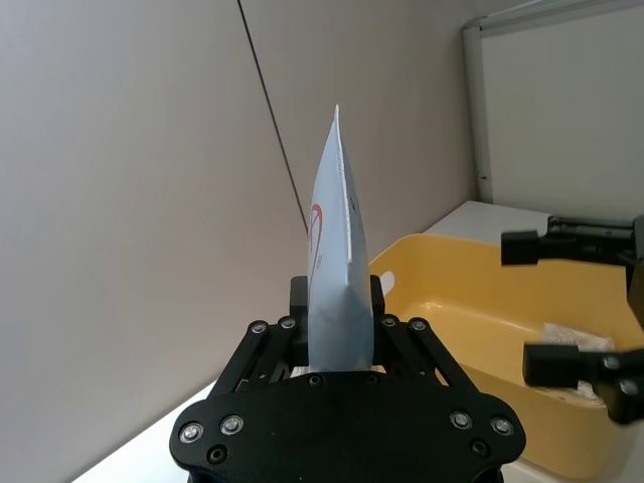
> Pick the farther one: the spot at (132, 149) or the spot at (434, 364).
The spot at (132, 149).
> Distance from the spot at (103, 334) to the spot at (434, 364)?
0.436 m.
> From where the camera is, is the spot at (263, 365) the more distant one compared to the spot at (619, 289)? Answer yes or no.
No.
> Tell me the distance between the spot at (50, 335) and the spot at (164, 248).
0.150 m.
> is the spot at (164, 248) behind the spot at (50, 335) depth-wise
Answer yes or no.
Yes.
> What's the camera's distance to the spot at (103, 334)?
0.457 m.
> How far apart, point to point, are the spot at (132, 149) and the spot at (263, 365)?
0.375 m.
